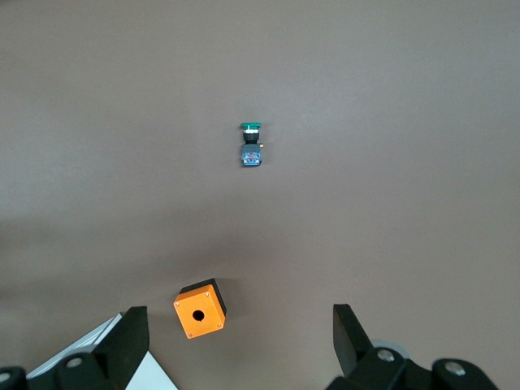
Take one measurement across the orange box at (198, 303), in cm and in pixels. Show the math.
True size ≈ 9.3 cm
Edges: (192, 285), (208, 332)
Size in pixels = √((208 − 192)² + (332 − 285)²) = 50 px
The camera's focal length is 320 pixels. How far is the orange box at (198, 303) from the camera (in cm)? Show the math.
Depth = focal length × true size ÷ size in pixels = 320 × 9.3 ÷ 50 = 59.5 cm
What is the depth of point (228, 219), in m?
0.619
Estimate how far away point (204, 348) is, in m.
0.662
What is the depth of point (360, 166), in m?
0.601
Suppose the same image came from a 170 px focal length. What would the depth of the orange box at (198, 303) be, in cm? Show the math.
Depth = focal length × true size ÷ size in pixels = 170 × 9.3 ÷ 50 = 31.6 cm
